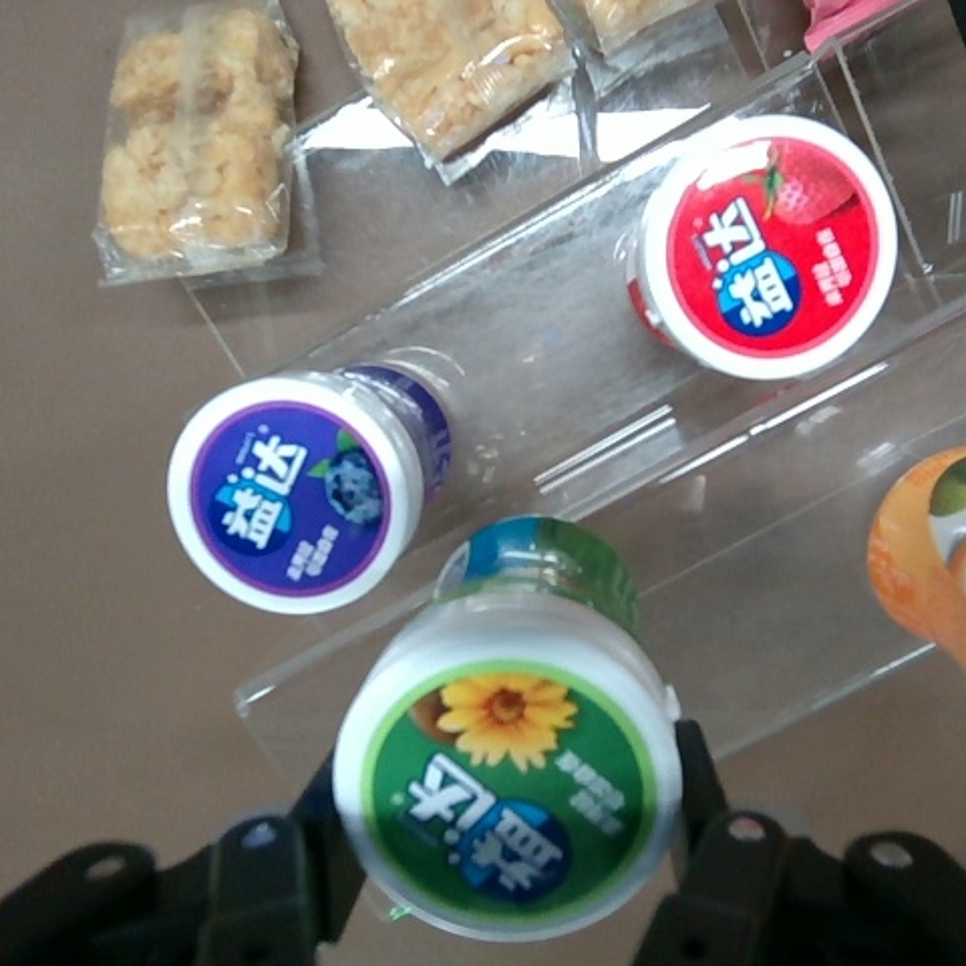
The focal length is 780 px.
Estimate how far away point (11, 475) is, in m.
0.346
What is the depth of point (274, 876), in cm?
9.7
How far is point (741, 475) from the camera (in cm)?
19.7
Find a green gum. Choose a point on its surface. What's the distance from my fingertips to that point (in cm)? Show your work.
Where the fingertips would meet: pixel (529, 750), depth ≈ 15.5 cm
Green gum: pixel (510, 775), depth ≈ 11.8 cm
Ahead = object depth - fingertip depth = 11.8 - 15.5 = -3.7 cm
Right of the fingertips ≈ -0.1 cm
Down from the fingertips ≈ -0.9 cm
Total distance = √(ahead² + right² + down²) = √((-3.7)² + (-0.1)² + (-0.9)²) = 3.8 cm
